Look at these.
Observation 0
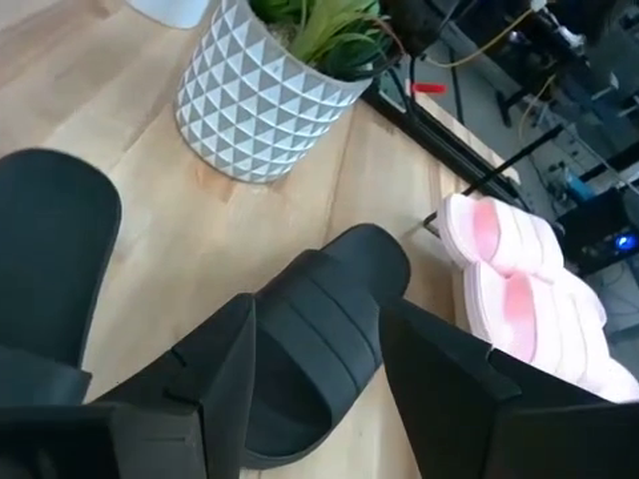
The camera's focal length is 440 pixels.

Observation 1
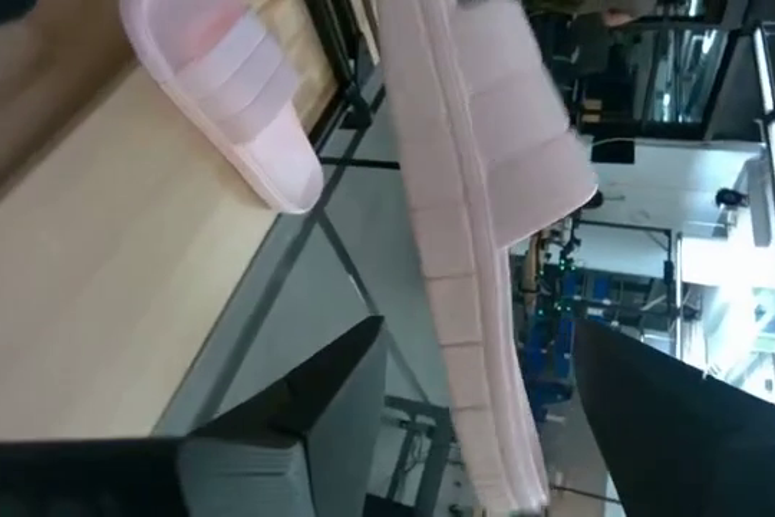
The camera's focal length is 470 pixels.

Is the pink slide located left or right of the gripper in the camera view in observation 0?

right

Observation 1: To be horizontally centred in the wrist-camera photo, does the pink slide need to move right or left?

right

